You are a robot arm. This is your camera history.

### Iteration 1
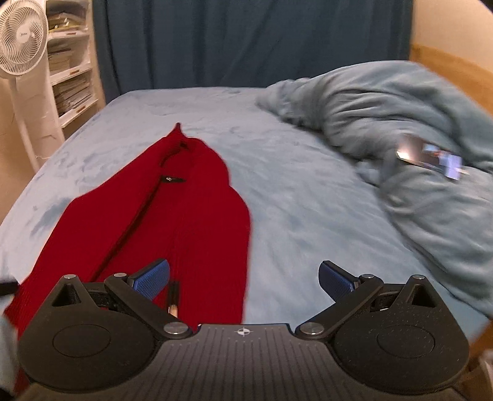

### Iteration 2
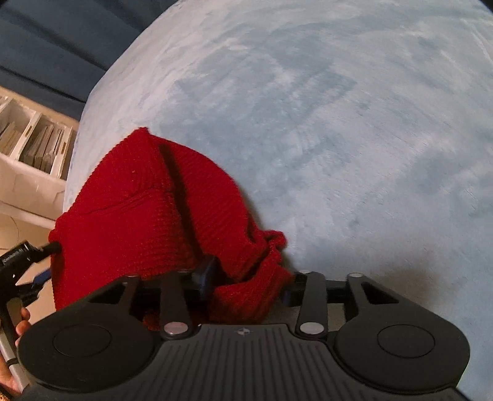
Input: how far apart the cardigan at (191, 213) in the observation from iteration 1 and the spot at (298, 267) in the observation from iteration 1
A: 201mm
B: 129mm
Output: A: 201mm
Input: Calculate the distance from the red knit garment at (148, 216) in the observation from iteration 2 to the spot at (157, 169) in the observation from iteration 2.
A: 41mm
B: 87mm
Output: A: 41mm
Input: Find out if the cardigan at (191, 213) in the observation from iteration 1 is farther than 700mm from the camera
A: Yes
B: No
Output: B: No
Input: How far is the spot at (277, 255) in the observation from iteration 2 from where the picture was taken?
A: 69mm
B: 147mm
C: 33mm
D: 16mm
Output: B: 147mm
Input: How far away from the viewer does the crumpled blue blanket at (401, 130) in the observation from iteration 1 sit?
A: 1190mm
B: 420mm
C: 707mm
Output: B: 420mm
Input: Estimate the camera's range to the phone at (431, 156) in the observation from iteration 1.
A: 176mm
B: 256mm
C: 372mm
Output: C: 372mm
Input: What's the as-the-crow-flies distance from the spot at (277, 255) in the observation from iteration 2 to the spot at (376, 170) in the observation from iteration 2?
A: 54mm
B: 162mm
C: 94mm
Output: C: 94mm
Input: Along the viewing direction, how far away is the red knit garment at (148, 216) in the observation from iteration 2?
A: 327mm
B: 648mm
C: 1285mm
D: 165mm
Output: D: 165mm
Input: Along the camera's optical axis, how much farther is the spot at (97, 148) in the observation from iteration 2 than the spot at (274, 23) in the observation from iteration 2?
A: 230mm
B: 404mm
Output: A: 230mm
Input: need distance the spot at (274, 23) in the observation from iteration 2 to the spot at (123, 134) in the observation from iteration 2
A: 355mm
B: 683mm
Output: A: 355mm
